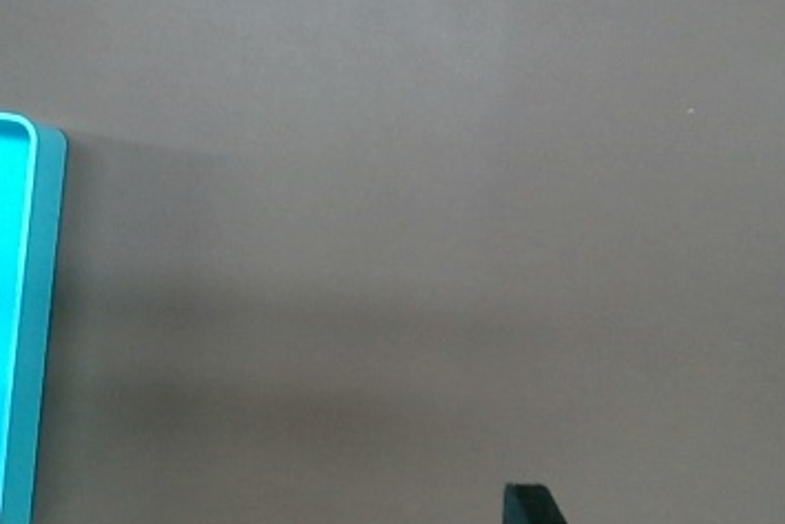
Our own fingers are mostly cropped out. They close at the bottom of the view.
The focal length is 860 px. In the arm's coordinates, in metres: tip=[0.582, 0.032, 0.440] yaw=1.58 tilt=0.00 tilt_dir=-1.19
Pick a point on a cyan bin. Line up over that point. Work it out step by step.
Cyan bin: at (40, 304)
Going straight down, the gripper lands at: (295, 209)
Error right in the image ≈ -0.173 m
Error up in the image ≈ -0.056 m
Image right, in the arm's axes = (cos(yaw), sin(yaw)) = (cos(1.58), sin(1.58)) = (-0.009, 1.000)
Image up, in the arm's axes = (-sin(yaw), cos(yaw)) = (-1.000, -0.009)
Move = error right × image right + error up × image up = -0.173 × (-0.009, 1.000) + (-0.056) × (-1.000, -0.009) = (0.058, -0.172) m
New position = tip + move = (0.582, 0.032) + (0.058, -0.172) = (0.640, -0.140) m
Distance to move = √(0.058² + (-0.172)²) = 0.182 m
Lined up already (within 0.02 m)? 0.182 ≥ 0.02, so no
